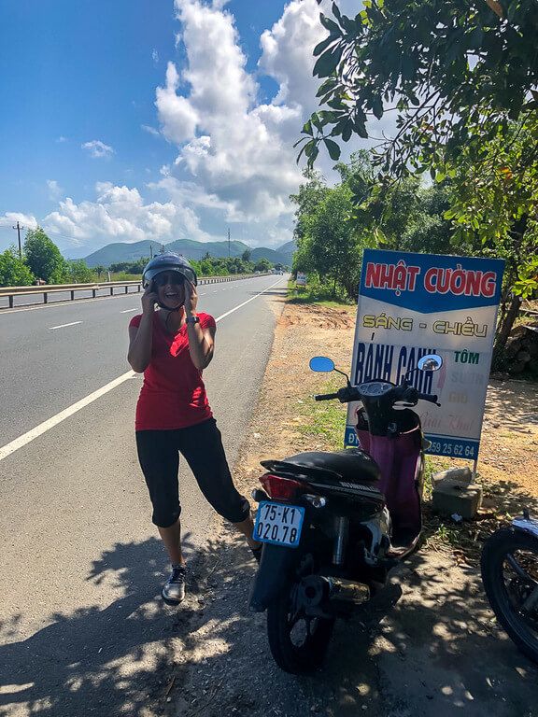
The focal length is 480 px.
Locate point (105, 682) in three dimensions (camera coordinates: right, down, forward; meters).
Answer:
(-0.75, 1.49, 2.19)

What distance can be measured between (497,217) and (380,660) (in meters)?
4.19

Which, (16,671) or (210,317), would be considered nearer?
(16,671)

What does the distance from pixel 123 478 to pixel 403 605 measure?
2.60 meters

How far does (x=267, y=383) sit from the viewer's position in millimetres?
8344

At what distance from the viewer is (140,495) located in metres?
4.02

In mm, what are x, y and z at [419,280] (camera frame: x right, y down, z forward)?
(1248, -645, 3953)

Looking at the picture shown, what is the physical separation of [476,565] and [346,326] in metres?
15.1

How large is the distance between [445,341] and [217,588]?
103 inches

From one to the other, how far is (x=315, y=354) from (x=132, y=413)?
20.1 ft

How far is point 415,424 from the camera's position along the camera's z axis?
321 centimetres

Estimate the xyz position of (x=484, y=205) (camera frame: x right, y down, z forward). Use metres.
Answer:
(2.22, -1.57, 4.93)

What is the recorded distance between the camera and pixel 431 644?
2.49 m

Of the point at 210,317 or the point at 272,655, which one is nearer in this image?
the point at 272,655

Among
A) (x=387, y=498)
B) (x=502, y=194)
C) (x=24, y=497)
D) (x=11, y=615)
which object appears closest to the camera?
(x=11, y=615)

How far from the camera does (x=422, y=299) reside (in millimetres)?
3975

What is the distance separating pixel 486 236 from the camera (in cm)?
494

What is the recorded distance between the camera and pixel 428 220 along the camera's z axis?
22.8 metres

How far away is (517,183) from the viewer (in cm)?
494

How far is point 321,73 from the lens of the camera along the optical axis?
2.75 metres

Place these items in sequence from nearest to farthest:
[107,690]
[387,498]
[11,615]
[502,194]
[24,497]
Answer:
[107,690]
[11,615]
[387,498]
[24,497]
[502,194]

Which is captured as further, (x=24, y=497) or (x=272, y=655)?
(x=24, y=497)

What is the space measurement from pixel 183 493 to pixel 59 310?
56.8 feet
